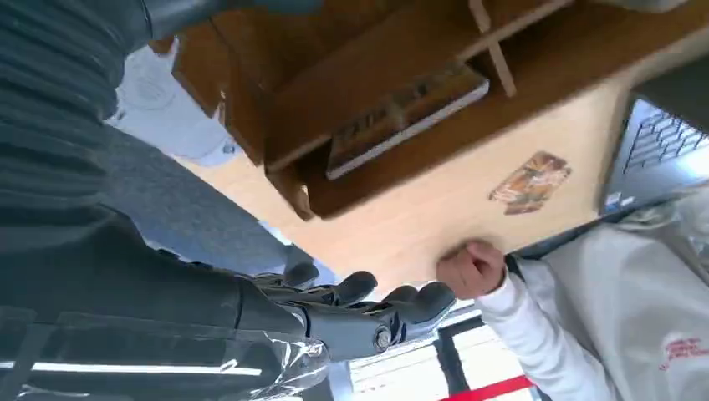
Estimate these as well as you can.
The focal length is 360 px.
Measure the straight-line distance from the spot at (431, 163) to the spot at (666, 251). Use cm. Roughly 92.2 cm
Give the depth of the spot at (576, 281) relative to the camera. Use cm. Roughly 81.7 cm
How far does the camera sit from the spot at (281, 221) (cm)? Roughly 39.6 cm
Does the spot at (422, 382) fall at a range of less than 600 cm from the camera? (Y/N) Y
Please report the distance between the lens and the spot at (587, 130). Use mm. Roughly 374 mm
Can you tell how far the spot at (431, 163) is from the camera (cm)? Roughly 14.9 cm
